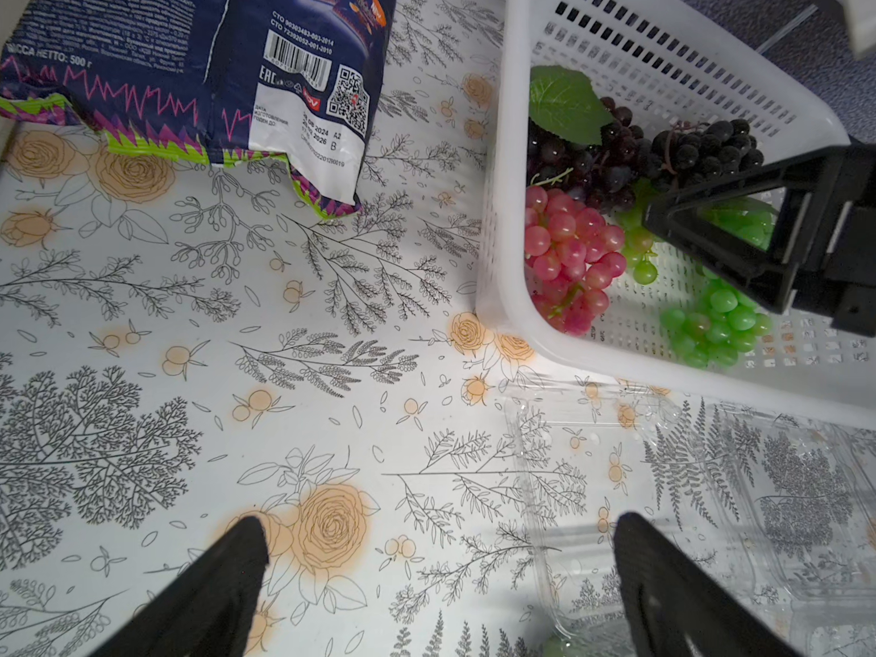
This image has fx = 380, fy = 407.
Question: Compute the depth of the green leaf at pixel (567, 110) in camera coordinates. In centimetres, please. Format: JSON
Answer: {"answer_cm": 27.0}

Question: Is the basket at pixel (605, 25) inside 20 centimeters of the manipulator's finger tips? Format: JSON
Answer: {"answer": false}

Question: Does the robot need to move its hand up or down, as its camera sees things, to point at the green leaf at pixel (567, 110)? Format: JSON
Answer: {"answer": "up"}

